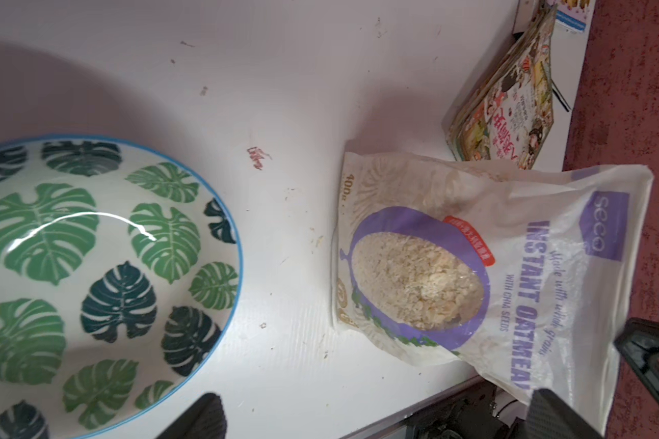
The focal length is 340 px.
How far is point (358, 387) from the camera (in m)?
0.34
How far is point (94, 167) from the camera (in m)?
0.15
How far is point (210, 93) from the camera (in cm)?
21.3
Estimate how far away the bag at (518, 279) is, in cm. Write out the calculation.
Physical size ≈ 18.8 cm
Opposite edges: (336, 248), (628, 299)
Size in the image = √((628 − 336)² + (299 − 248)²) = 296 px
Distance = focal length × physical size ÷ size in the image = 340 × 18.8 ÷ 296 = 21.6 cm
